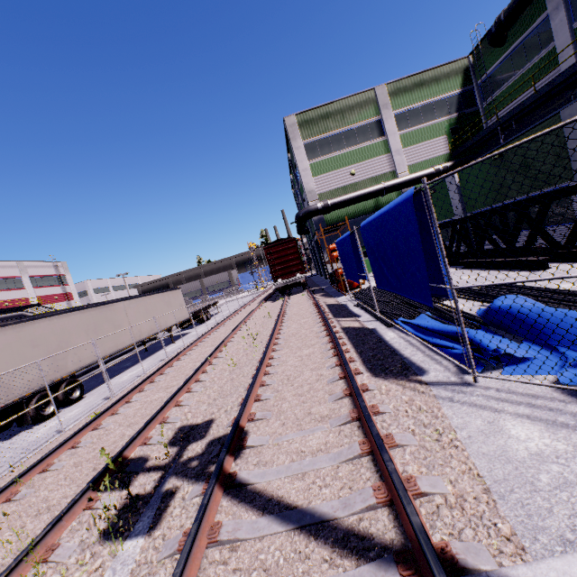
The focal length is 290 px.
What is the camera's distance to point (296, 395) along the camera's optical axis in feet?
18.6

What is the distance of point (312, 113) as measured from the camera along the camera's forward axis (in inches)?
983

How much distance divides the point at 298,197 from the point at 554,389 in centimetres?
3983

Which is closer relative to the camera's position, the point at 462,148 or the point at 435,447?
the point at 435,447

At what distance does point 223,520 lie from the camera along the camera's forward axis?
3.12 m

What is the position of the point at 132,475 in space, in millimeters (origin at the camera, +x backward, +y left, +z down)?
(-4605, 2483, 2986)

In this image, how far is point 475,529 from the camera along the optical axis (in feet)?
7.84

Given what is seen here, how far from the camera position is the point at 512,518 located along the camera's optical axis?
95.7 inches

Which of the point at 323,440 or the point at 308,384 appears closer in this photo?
the point at 323,440

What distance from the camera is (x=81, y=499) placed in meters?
4.09

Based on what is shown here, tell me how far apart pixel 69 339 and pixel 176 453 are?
430 inches

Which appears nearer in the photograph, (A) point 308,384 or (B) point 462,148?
(A) point 308,384

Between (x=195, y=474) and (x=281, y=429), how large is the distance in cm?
140

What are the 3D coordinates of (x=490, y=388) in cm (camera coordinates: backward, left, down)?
(-427, -300, 148)

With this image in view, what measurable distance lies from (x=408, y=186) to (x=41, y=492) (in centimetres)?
2665

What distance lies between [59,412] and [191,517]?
11624 millimetres

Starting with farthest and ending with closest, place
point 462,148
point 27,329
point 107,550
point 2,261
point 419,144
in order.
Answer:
point 2,261
point 419,144
point 462,148
point 27,329
point 107,550

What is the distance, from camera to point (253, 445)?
4.38 m

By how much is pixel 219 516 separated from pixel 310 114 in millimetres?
28130

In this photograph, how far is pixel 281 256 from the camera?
2605 cm

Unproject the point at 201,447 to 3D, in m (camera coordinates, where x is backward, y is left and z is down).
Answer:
(-4.91, 1.48, 2.71)

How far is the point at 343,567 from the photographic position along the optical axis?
2404 mm

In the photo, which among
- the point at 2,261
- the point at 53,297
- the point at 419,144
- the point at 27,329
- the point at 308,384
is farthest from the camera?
the point at 53,297
